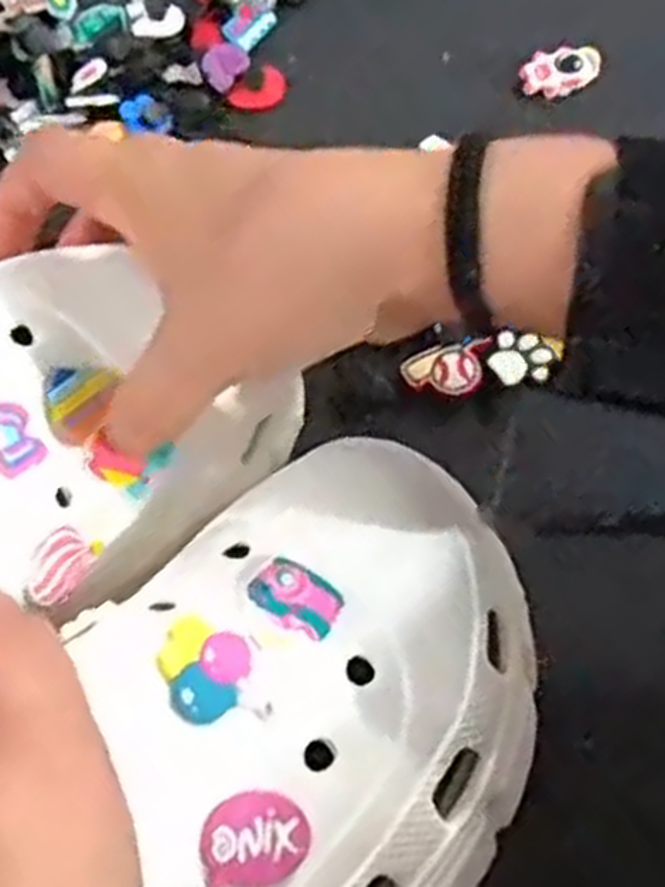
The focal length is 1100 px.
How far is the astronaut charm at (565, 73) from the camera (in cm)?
48.8
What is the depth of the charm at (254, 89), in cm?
50.2
